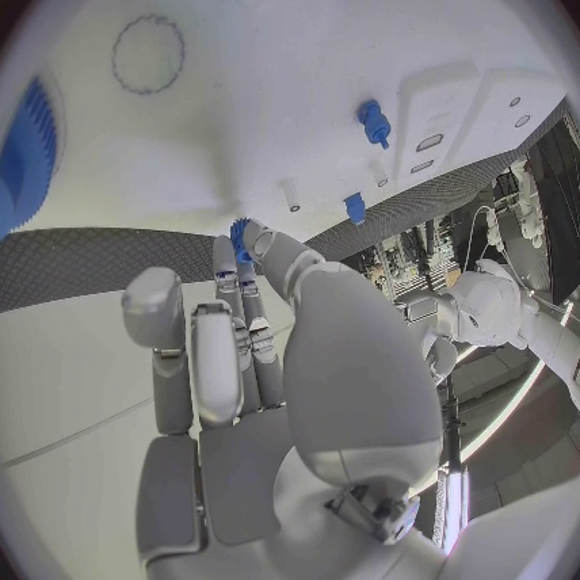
Prompt: Please tell me the depth of the spot at pixel (403, 201) as seen from the camera. (Unit: cm) Use a full sentence.
Response: Looking through the camera, the spot at pixel (403, 201) is about 26.0 cm away.

Prompt: Give an estimate of the distance between the spot at pixel (217, 148) and the spot at pixel (229, 176). (Unit: cm) Use a full sentence.
Response: In the real scene, the spot at pixel (217, 148) and the spot at pixel (229, 176) are separated by 2.3 cm, point to point.

Prompt: Estimate depth: the spot at pixel (413, 245). (Unit: cm) Use a full sentence.
Response: The camera sees the spot at pixel (413, 245) at a depth of 64.7 cm.

Prompt: Out of the spot at pixel (217, 148) and the spot at pixel (403, 208), which one is the farther away? Use a full sentence.
Response: Between the spot at pixel (217, 148) and the spot at pixel (403, 208), the greater distance from the camera belongs to the spot at pixel (403, 208).

Prompt: Can you tell how far the spot at pixel (229, 176) is from the camera (cm)? Use a full sentence.
Response: The spot at pixel (229, 176) lies at roughly 10.1 cm from the camera.

Prompt: Distance from camera: which is greater, the spot at pixel (327, 241) or the spot at pixel (339, 156)? Use a full sentence.
Response: Ranking the spot at pixel (327, 241) and the spot at pixel (339, 156) by depth, the farther comes out as the spot at pixel (327, 241).

Prompt: How far apart are the spot at pixel (339, 156) and the spot at pixel (403, 201) in real space, point to point (cm)? Use a full sentence.
Response: The straight-line distance between the spot at pixel (339, 156) and the spot at pixel (403, 201) is 21.2 cm.

